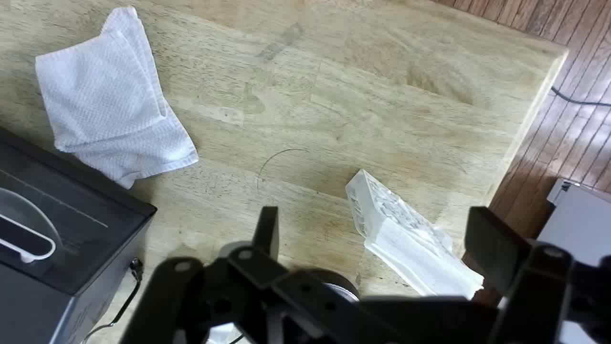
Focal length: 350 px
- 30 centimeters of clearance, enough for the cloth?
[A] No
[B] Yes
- B
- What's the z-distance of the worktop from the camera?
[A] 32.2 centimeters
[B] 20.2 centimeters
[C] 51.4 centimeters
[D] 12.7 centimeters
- C
